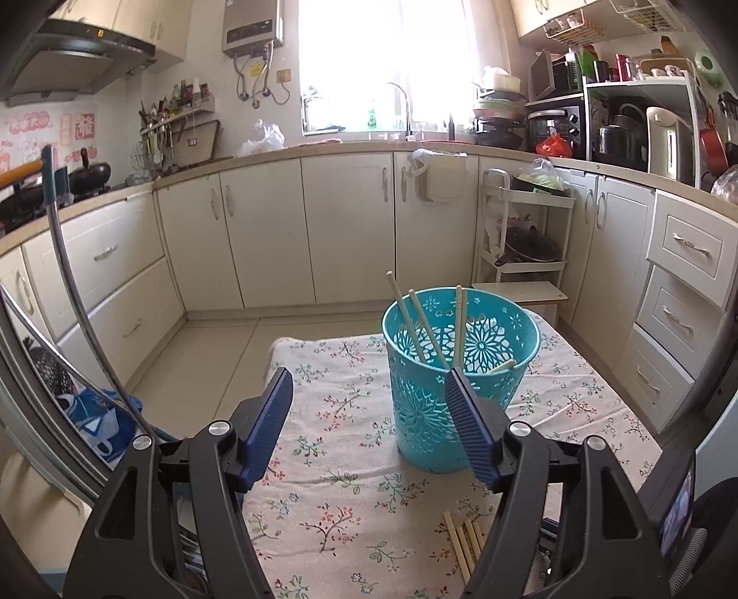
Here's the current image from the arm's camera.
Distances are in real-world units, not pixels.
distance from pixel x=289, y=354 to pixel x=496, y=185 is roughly 95.8 centimetres
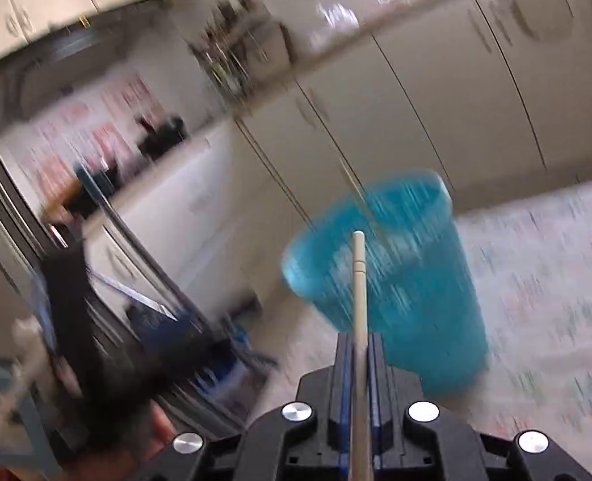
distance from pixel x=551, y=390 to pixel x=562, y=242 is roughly 17.9 centimetres
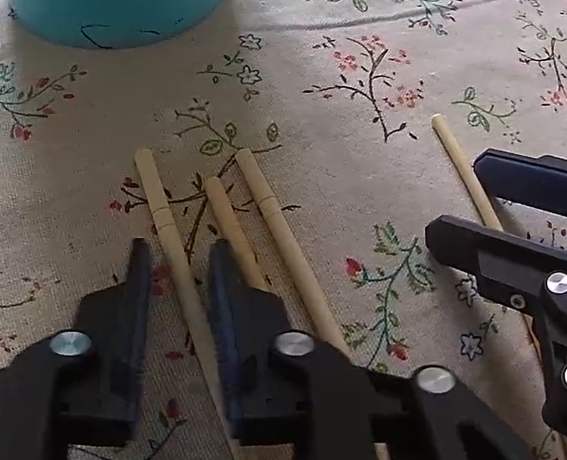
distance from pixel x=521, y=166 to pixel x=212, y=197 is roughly 10.9 centimetres
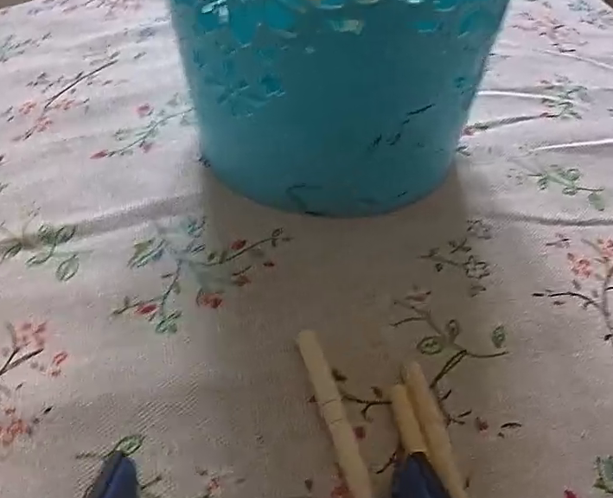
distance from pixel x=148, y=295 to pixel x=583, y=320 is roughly 13.9 centimetres
